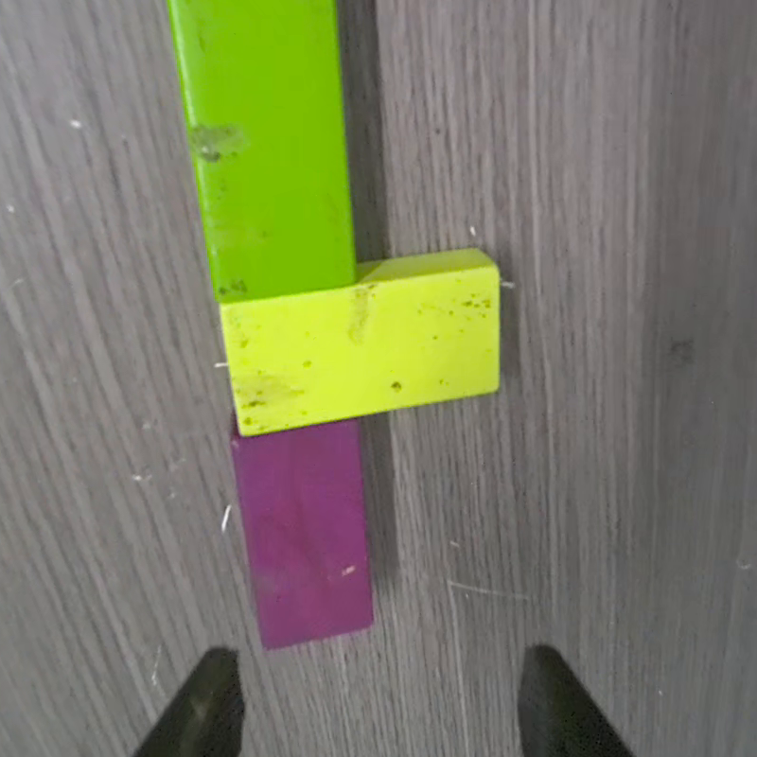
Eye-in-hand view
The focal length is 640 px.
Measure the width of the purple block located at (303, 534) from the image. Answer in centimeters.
2.9
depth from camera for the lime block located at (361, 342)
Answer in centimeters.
13.6
